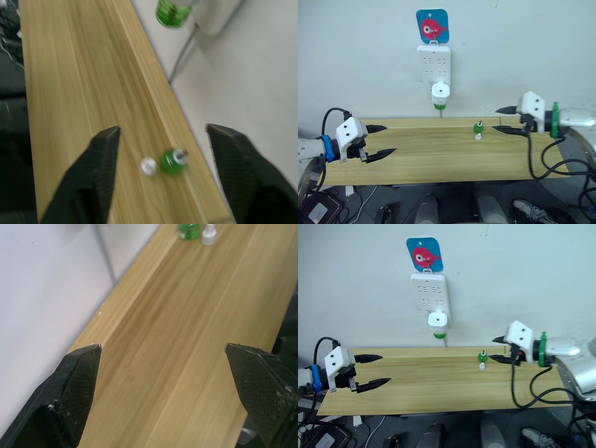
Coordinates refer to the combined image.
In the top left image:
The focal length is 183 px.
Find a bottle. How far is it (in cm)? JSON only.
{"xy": [172, 161], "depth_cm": 30.4}
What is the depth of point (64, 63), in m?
0.39
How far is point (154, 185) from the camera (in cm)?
31.6
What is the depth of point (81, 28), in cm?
45.3
